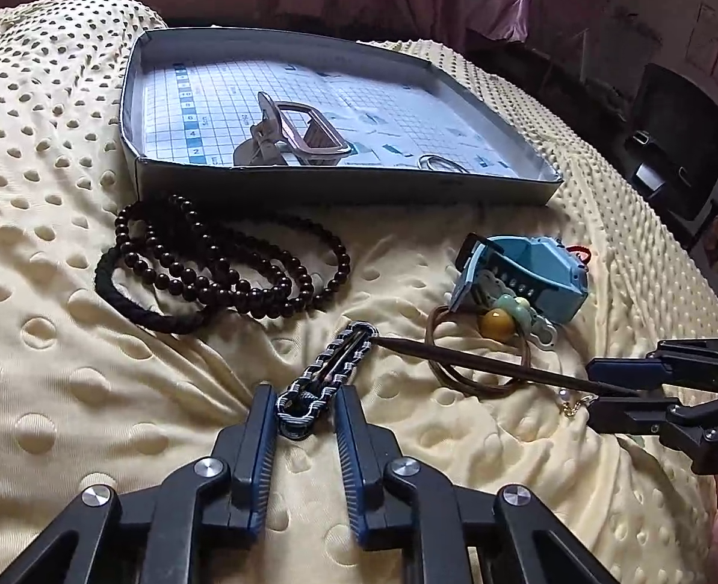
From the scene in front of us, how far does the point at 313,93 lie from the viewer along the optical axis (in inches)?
11.68

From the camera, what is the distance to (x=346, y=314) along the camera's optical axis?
147mm

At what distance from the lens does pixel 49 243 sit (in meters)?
0.10

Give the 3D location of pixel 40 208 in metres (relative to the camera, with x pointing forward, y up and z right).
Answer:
(0.110, 0.037, -0.132)

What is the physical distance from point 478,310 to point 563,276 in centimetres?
6.7

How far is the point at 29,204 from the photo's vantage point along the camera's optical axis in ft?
0.35

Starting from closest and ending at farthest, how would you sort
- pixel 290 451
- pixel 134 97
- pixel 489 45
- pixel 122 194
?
pixel 290 451 → pixel 122 194 → pixel 134 97 → pixel 489 45

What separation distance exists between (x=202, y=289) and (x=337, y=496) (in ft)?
0.27

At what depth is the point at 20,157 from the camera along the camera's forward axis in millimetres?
117

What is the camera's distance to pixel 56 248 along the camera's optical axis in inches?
4.05

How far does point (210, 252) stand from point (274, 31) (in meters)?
0.31

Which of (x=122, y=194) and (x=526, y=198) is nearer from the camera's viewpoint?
(x=122, y=194)

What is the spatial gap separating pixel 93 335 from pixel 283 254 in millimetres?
94

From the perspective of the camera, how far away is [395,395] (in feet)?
0.40

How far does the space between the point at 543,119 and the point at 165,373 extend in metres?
0.71

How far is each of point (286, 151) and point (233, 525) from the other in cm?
17.2

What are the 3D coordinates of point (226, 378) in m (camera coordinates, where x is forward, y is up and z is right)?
(0.101, -0.025, -0.038)

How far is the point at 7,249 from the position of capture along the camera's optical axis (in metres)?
0.08

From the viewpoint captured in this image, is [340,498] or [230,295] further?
[230,295]

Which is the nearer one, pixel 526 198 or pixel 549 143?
pixel 526 198

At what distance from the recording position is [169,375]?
0.291ft

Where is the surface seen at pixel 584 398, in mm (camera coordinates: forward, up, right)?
(151, -49, 111)

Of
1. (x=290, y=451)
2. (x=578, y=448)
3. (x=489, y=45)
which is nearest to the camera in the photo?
(x=290, y=451)
